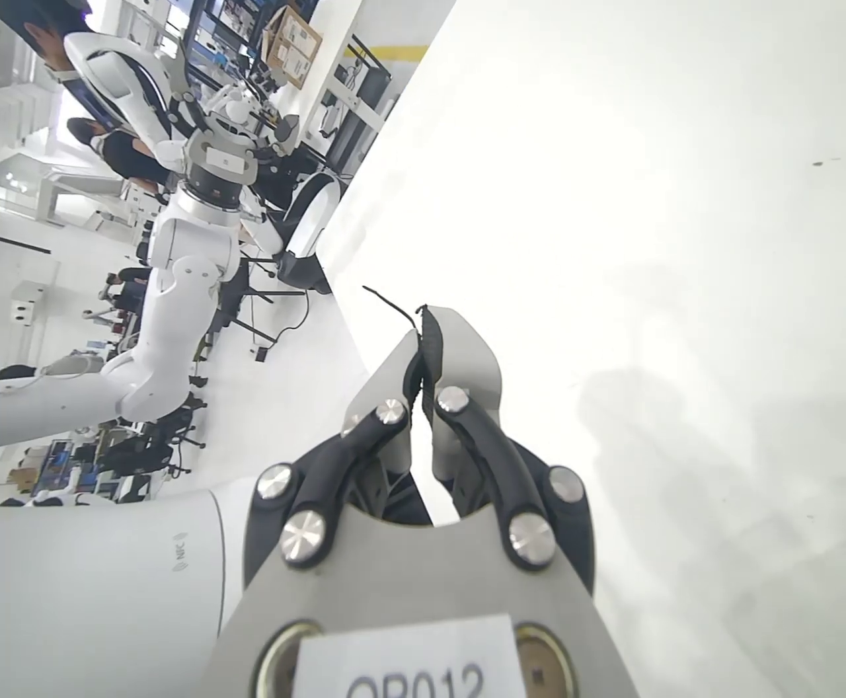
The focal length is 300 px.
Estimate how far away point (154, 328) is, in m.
0.474
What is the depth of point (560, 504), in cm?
6.6
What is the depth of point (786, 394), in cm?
15.4
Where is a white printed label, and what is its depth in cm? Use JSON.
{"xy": [468, 658], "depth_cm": 4.3}
